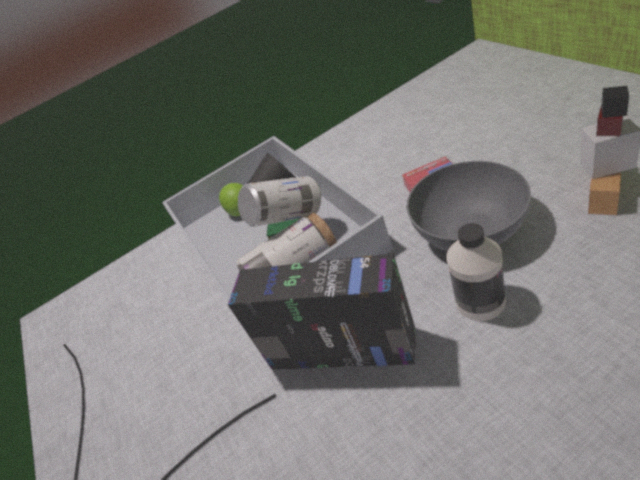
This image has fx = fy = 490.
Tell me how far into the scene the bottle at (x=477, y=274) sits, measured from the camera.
58.7 cm.

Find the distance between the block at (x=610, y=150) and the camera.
67.2 cm.

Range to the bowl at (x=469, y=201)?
79.7 cm.

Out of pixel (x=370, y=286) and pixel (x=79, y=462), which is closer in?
Pixel (x=370, y=286).

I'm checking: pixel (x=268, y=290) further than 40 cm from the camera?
Yes.

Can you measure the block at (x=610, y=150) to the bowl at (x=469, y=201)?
20.7 cm.

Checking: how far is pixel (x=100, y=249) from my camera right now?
241.4 cm.

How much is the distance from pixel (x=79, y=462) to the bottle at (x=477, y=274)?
58.7 cm.

